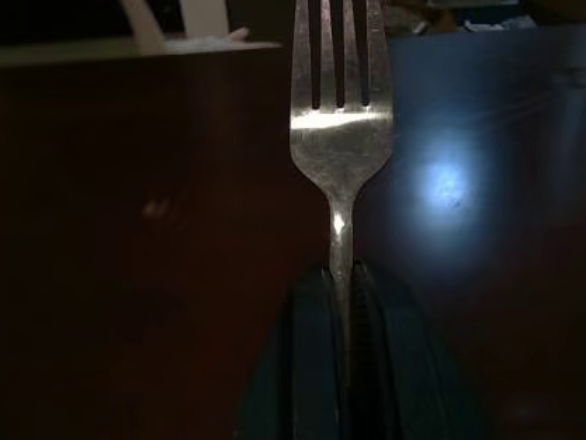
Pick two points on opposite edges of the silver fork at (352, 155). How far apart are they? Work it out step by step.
Real size ≈ 2.2 cm
Endpoints: (291, 155), (389, 155)
Size in pixels = 389 − 291 = 98 px
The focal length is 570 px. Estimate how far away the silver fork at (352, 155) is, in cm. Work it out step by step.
Depth = focal length × real size / size in pixels = 570 × 2.2 / 98 = 12.8 cm
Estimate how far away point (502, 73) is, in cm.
45.1
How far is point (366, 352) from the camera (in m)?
0.08
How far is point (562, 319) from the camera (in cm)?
24.5
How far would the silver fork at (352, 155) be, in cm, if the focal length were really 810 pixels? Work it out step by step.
Depth = focal length × real size / size in pixels = 810 × 2.2 / 98 = 18.2 cm
